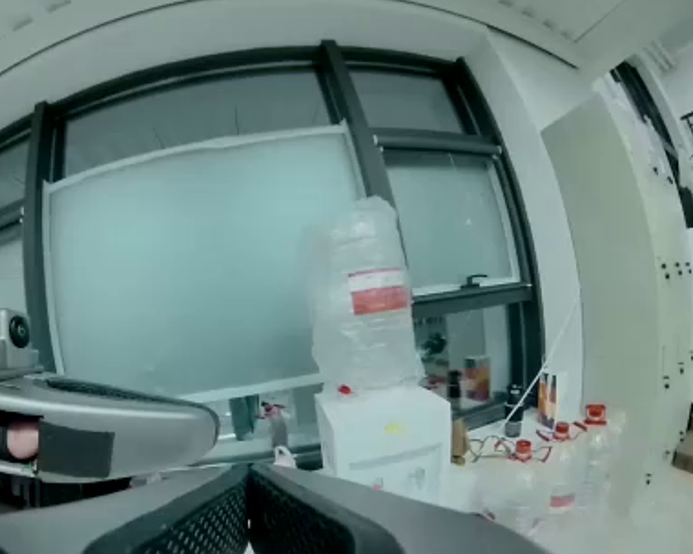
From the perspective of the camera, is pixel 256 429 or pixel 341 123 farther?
pixel 341 123

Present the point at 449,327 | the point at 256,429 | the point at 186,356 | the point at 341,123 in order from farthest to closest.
the point at 449,327 → the point at 341,123 → the point at 256,429 → the point at 186,356

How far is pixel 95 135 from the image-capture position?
43.03 inches

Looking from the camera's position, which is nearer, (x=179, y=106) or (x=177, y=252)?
(x=177, y=252)

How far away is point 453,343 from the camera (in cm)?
172.9

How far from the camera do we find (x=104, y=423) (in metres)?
0.062

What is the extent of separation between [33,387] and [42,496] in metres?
0.060

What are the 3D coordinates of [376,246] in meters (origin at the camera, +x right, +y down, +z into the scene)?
(0.071, -0.071, 0.682)

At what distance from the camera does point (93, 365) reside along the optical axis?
0.868 metres

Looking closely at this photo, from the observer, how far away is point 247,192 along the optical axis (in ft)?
4.002

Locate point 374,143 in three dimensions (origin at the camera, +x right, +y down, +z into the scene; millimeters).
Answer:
(160, -651, 1370)

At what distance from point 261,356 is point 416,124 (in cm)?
158.8

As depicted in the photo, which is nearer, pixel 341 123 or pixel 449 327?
pixel 341 123

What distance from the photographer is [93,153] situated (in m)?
1.077

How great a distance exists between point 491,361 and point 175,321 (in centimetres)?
187.0

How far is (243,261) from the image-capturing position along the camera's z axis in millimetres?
1166

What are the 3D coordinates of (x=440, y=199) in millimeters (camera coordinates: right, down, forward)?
(499, -407, 1515)

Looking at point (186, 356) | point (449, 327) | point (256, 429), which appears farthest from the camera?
point (449, 327)

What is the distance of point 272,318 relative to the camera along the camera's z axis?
1169 millimetres

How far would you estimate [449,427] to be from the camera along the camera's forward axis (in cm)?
63.7

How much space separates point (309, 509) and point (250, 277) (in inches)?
46.35

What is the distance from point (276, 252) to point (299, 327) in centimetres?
35.3

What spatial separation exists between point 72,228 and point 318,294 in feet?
4.279
